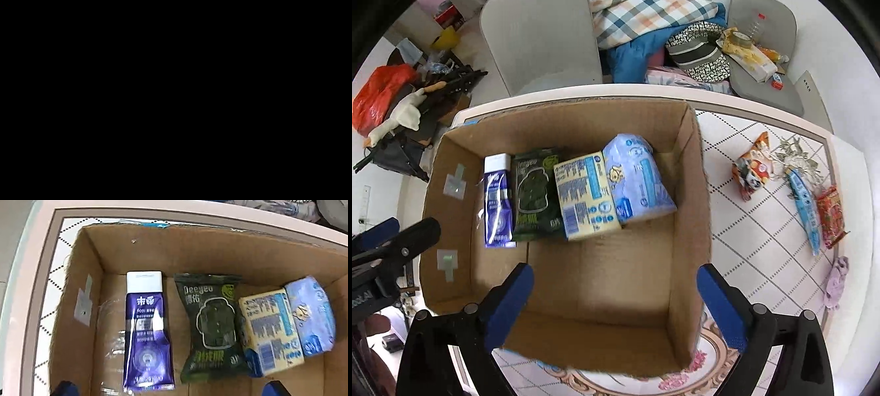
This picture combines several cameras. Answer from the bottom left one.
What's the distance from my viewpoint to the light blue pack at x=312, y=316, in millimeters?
approx. 252 millimeters
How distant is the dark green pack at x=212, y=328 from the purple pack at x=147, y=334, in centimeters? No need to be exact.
approx. 8 centimeters
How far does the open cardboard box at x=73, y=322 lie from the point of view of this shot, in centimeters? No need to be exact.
approx. 22 centimeters
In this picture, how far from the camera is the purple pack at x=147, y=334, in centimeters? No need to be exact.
approx. 28 centimeters
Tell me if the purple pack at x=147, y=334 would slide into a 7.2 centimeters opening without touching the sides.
yes
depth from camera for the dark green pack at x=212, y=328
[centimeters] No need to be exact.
approx. 26 centimeters
